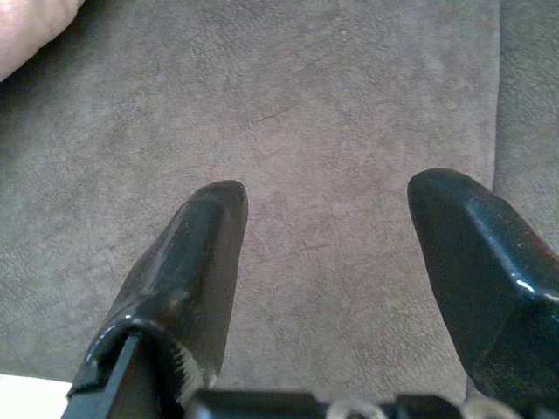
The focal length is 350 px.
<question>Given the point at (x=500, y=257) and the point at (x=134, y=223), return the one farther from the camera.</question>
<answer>the point at (x=134, y=223)</answer>
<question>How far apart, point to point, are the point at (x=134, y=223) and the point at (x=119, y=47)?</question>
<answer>134 mm</answer>
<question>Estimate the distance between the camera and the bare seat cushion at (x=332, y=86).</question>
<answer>247 mm</answer>
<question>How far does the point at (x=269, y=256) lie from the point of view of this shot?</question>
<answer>230 mm</answer>
